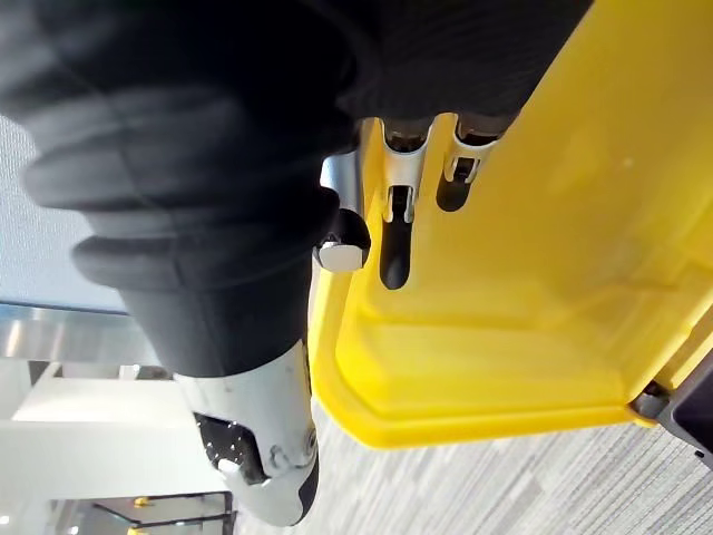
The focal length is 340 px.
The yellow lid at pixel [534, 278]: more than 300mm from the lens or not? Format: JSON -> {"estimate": false}
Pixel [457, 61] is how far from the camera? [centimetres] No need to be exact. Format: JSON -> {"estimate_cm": 7}
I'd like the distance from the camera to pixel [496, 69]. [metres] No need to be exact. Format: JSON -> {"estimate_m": 0.07}
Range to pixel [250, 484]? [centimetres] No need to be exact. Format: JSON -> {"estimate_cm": 7}
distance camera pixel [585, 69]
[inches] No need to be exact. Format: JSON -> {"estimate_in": 6}
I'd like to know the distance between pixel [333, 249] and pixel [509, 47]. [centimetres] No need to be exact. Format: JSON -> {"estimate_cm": 6}
